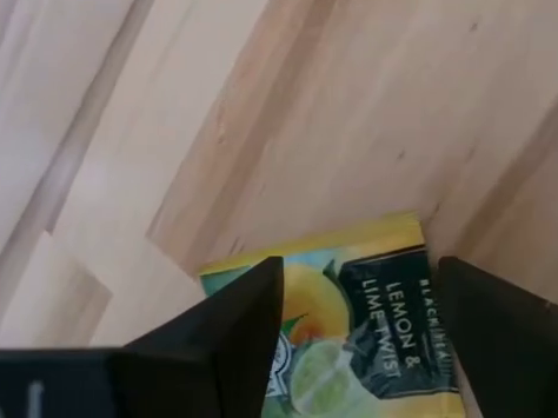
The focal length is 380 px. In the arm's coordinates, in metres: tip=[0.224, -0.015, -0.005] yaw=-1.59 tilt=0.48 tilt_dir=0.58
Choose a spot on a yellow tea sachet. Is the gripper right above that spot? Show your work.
Yellow tea sachet: pixel (344, 318)
Where the gripper would land: (366, 274)
Gap right in the image ≈ -0.008 m
Gap up in the image ≈ -0.013 m
Image right, in the arm's axes = (cos(yaw), sin(yaw)) = (cos(-1.59), sin(-1.59)) = (-0.019, -1.000)
Image up, in the arm's axes = (-sin(yaw), cos(yaw)) = (1.000, -0.019)
Move = gap right × image right + gap up × image up = -0.008 × (-0.019, -1.000) + (-0.013) × (1.000, -0.019) = (-0.013, 0.008) m
Target = tip + move = (0.224, -0.015) + (-0.013, 0.008) = (0.211, -0.007) m
Distance to move = √((-0.013)² + 0.008²) = 0.015 m
Lined up (within 0.02 m)? 0.015 < 0.02, so yes
